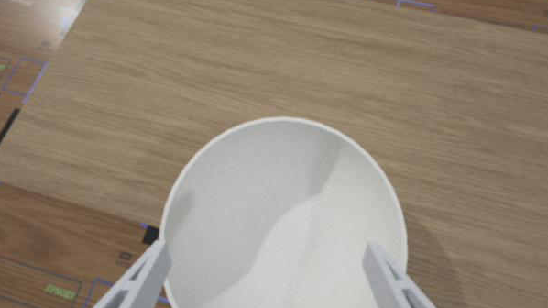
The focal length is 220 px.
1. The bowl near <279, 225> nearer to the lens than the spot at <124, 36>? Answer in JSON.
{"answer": true}
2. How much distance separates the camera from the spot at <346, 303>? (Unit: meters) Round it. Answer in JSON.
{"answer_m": 0.16}
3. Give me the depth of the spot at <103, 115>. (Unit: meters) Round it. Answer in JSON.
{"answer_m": 0.23}
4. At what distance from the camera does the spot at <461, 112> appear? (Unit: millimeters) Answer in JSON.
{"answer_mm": 225}
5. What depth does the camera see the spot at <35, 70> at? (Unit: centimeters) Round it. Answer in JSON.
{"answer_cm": 25}
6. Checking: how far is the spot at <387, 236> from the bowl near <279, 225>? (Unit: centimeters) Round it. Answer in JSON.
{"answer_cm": 9}
